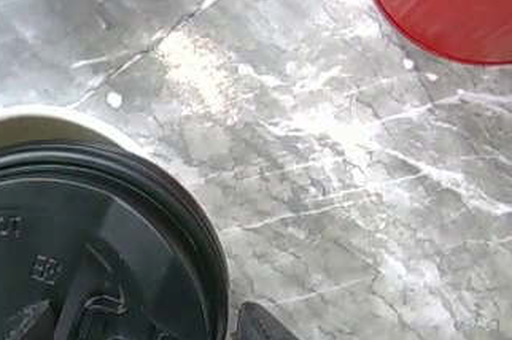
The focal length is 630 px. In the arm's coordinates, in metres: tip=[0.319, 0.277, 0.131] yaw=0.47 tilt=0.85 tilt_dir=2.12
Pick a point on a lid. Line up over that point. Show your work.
Lid: at (80, 226)
Where the gripper would land: (145, 315)
Gap right in the picture ≈ -0.014 m
Gap up in the picture ≈ 0.021 m
Picture right, in the arm's axes = (cos(yaw), sin(yaw)) = (cos(0.47), sin(0.47)) = (0.892, 0.453)
Picture up, in the arm's axes = (-sin(yaw), cos(yaw)) = (-0.453, 0.892)
Move = gap right · picture right + gap up · picture up = -0.014 · (0.892, 0.453) + 0.021 · (-0.453, 0.892) = (-0.022, 0.012) m
Goal = tip + move = (0.319, 0.277) + (-0.022, 0.012) = (0.297, 0.289) m
Length of the move = √((-0.022)² + 0.012²) = 0.025 m
Already lined up (within 0.02 m)? 0.025 ≥ 0.02, so no
